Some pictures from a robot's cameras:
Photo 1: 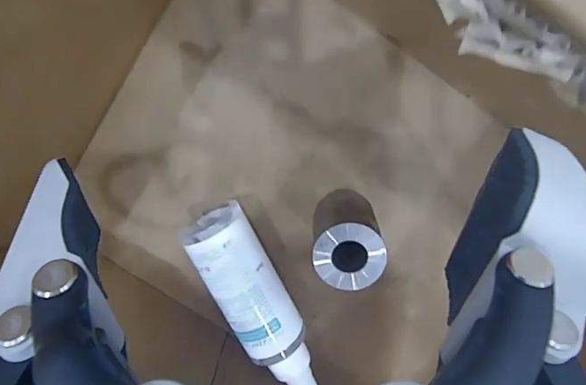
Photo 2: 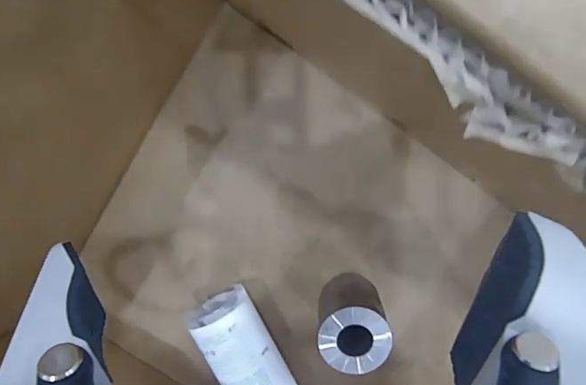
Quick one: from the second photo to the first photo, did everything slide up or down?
up
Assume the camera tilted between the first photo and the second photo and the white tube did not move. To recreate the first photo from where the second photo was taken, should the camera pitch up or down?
down
